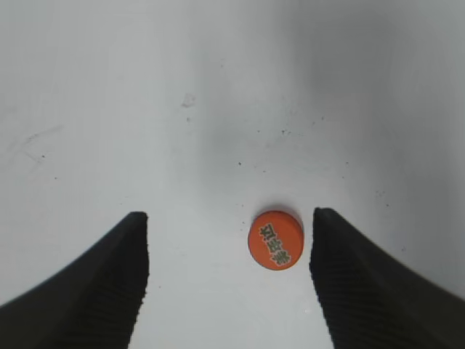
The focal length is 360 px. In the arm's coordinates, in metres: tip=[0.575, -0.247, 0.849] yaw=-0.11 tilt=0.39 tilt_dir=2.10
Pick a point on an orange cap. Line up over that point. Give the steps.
Orange cap: pixel (277, 234)
Going straight down, the gripper lands at: (257, 197)
Offset right in the image ≈ 0.012 m
Offset up in the image ≈ -0.015 m
Image right, in the arm's axes = (cos(yaw), sin(yaw)) = (cos(-0.11), sin(-0.11)) = (0.994, -0.110)
Image up, in the arm's axes = (-sin(yaw), cos(yaw)) = (0.110, 0.994)
Move = offset right · image right + offset up · image up = 0.012 · (0.994, -0.110) + (-0.015) · (0.110, 0.994) = (0.010, -0.016) m
Target = tip + move = (0.575, -0.247) + (0.010, -0.016) = (0.585, -0.263) m
Length of the move = √(0.010² + (-0.016)²) = 0.019 m
Lined up before moving (within 0.02 m)? 0.019 < 0.02, so yes
